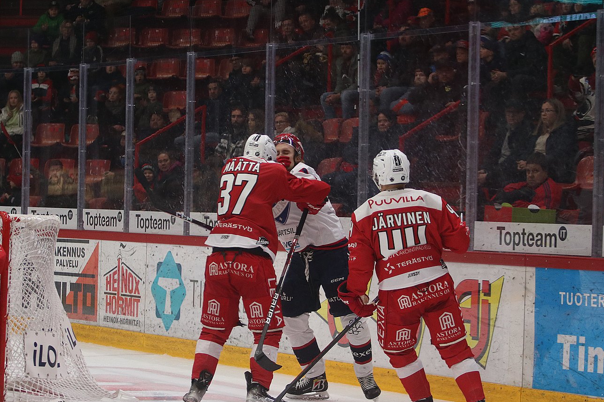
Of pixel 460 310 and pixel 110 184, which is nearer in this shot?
pixel 460 310

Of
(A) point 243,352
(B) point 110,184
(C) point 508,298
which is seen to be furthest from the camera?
(B) point 110,184

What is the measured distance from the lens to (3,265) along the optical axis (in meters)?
9.16

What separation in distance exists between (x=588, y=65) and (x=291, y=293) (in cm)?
243

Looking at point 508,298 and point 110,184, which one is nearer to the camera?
point 508,298

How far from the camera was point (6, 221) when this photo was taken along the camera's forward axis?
9.59 metres

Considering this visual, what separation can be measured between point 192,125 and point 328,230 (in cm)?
411

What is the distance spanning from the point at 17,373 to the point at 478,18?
12.8ft

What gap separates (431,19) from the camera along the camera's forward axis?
11.8m

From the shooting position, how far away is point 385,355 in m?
11.9

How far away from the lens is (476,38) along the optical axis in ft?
37.4

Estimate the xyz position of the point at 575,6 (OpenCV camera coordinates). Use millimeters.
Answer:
(1679, -1199, 10590)

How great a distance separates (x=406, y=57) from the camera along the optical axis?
12096 millimetres

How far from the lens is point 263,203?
986 centimetres

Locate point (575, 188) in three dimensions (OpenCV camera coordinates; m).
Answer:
(1.67, -0.08, 10.49)

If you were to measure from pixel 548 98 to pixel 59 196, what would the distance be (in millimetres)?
7679

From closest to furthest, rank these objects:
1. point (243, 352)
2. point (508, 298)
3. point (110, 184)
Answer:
point (508, 298)
point (243, 352)
point (110, 184)

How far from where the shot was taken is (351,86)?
12.8 meters

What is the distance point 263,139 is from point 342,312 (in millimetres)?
1413

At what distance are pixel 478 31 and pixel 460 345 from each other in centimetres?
304

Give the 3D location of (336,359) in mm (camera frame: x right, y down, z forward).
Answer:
(250, 1157, 12538)

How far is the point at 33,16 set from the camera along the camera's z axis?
2662 centimetres

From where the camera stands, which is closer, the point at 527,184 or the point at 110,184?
the point at 527,184
